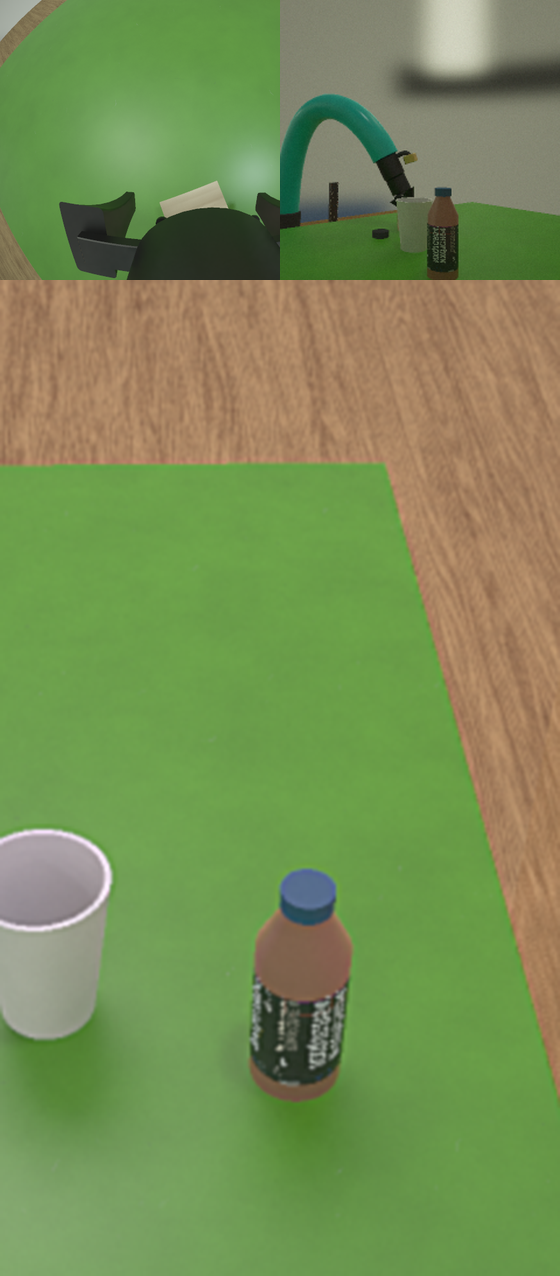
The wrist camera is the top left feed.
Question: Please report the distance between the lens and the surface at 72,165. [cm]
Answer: 22.4 centimetres

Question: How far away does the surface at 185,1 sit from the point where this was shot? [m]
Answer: 0.263 metres

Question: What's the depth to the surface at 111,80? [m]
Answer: 0.245 metres

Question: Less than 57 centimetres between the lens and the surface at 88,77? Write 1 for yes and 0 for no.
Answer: 1

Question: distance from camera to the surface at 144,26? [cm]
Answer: 26.5 centimetres

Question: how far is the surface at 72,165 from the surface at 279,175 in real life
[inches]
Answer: 9.0 inches

